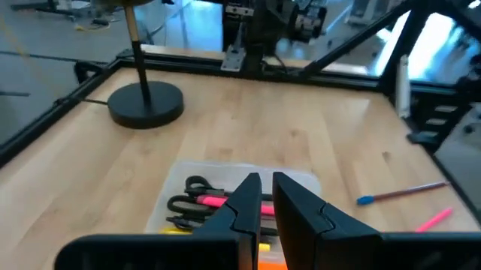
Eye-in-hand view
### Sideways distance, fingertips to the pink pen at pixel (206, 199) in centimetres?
5.9 to the left

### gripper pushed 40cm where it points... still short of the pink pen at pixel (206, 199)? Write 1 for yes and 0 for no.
0

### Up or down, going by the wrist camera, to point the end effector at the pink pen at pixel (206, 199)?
down

